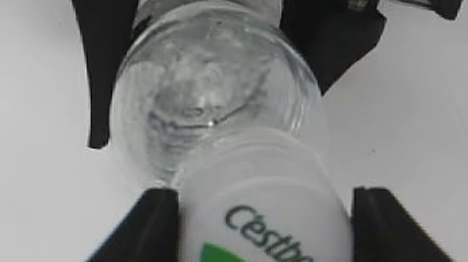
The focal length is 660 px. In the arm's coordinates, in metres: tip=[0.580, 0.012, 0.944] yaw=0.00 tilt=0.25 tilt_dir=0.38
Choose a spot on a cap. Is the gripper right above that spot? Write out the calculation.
Cap: pixel (263, 258)
Where the gripper would land: (267, 239)
Error right in the image: about -0.002 m
Error up in the image: about -0.001 m
Image right, in the arm's axes = (cos(yaw), sin(yaw)) = (cos(0.00), sin(0.00)) = (1.000, 0.000)
Image up, in the arm's axes = (-sin(yaw), cos(yaw)) = (0.000, 1.000)
Move = error right * image right + error up * image up = -0.002 * (1.000, 0.000) + (-0.001) * (0.000, 1.000) = (-0.002, -0.001) m
Goal = tip + move = (0.580, 0.012) + (-0.002, -0.001) = (0.578, 0.011) m
Length of the move = sqrt((-0.002)^2 + (-0.001)^2) = 0.002 m
Lined up (within 0.02 m)? 0.002 < 0.02, so yes
